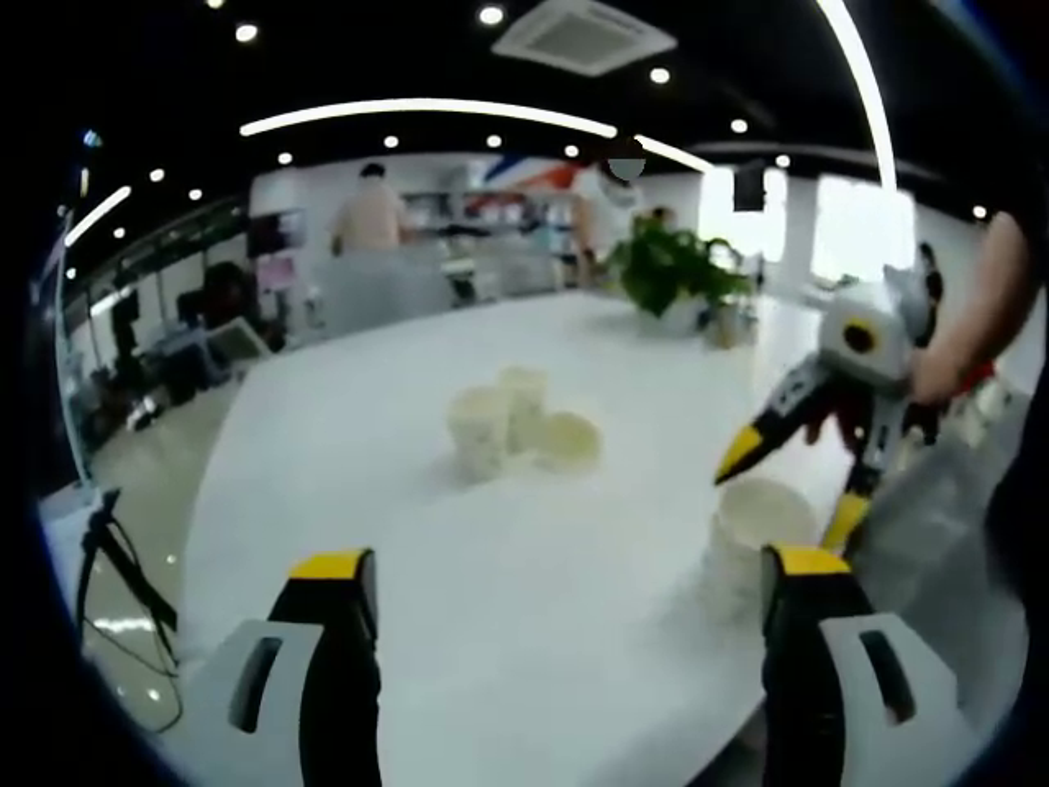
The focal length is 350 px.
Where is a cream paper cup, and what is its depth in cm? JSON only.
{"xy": [522, 384], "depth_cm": 40.6}
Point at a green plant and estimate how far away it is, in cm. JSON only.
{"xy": [664, 266], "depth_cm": 73.5}
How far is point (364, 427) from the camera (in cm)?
46.9
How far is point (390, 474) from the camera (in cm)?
37.3
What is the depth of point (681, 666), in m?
0.18
